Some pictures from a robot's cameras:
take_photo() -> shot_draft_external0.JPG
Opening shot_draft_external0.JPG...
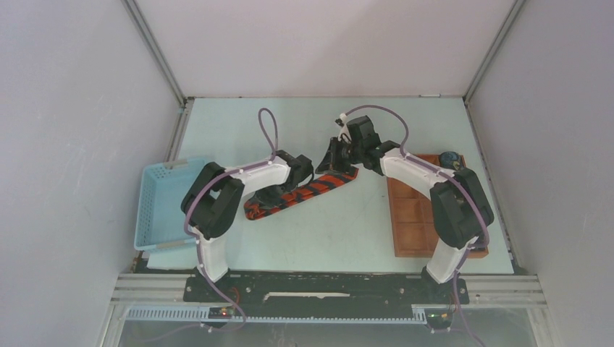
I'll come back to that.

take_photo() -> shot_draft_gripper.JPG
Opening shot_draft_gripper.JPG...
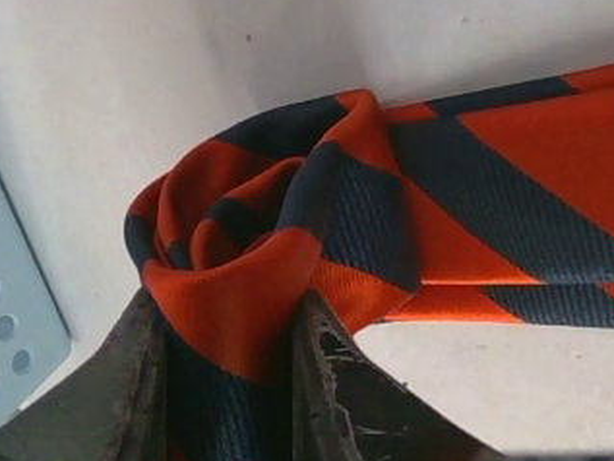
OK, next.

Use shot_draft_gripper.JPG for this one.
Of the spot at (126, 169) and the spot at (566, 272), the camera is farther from the spot at (126, 169).
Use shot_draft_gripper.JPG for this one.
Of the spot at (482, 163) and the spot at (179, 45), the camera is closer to the spot at (482, 163).
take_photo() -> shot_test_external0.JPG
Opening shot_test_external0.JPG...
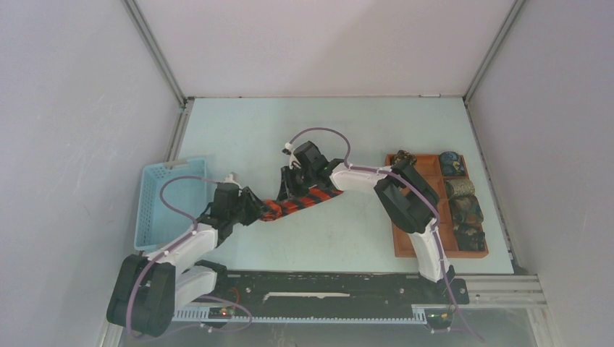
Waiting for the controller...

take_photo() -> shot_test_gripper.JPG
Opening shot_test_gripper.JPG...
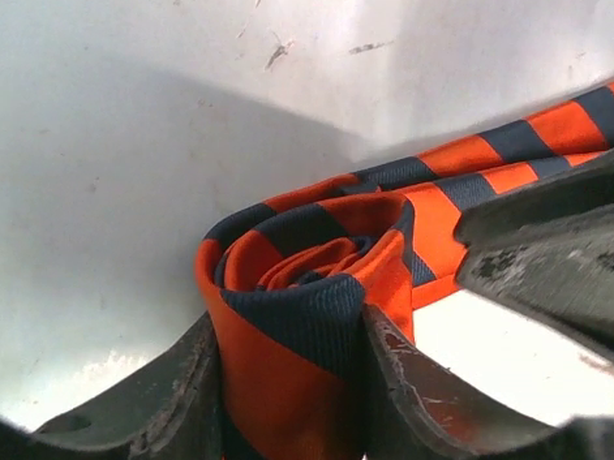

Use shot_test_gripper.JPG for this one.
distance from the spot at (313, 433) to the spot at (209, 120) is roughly 3 inches
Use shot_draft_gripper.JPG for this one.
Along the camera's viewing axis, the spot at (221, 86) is 7 inches out.
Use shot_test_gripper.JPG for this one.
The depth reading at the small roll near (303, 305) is 4 inches.
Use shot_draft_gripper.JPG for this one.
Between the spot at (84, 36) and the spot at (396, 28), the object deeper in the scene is the spot at (84, 36).
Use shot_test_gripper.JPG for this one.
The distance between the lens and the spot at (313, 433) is 4 inches.
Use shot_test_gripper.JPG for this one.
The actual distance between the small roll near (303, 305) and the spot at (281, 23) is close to 3 inches.
